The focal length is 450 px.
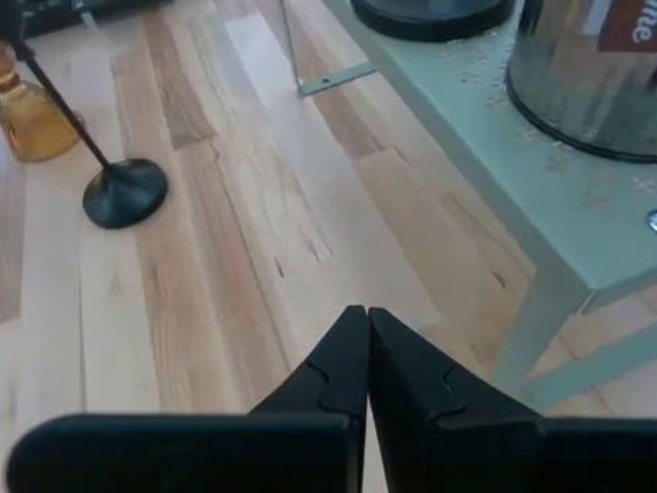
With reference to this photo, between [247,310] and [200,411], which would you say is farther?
[247,310]

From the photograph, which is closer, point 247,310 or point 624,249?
point 624,249

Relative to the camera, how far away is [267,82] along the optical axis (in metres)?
0.421

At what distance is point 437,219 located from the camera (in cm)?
30.8

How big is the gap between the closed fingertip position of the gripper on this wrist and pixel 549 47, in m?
0.093

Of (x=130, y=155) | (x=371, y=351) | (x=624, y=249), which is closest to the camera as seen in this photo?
(x=371, y=351)

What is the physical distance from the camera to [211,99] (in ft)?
1.370

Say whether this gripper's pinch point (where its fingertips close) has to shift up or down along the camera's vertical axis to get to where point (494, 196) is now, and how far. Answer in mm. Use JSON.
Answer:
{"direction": "up", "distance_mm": 34}

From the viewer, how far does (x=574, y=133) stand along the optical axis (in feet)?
0.430

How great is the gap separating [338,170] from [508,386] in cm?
21.3

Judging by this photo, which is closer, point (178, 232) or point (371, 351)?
point (371, 351)

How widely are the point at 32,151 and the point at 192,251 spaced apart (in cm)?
20.1

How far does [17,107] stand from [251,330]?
29.4cm

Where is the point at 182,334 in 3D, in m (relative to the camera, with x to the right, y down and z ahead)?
(-0.092, 0.056, 0.280)

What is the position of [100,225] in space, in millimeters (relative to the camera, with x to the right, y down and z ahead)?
(-174, -16, 337)

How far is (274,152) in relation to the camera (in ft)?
1.201

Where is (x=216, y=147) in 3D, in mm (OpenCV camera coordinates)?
(-95, -84, 377)

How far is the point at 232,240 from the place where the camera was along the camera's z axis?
1.044ft

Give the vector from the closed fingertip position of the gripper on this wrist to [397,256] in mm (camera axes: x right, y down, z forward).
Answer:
(36, -12, 186)

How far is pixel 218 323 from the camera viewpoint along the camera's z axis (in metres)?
0.281

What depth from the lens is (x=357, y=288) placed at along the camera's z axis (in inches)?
11.21

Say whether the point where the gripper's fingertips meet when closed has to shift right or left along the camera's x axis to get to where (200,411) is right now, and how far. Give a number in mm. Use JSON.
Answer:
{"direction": "left", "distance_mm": 83}

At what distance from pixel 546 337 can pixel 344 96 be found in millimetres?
311

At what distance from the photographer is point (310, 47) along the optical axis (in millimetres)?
447

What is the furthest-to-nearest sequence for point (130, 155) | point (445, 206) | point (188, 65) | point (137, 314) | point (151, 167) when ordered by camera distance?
point (188, 65) > point (130, 155) > point (151, 167) > point (445, 206) > point (137, 314)

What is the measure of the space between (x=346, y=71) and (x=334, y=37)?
0.205 feet

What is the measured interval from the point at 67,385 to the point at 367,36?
0.853 ft
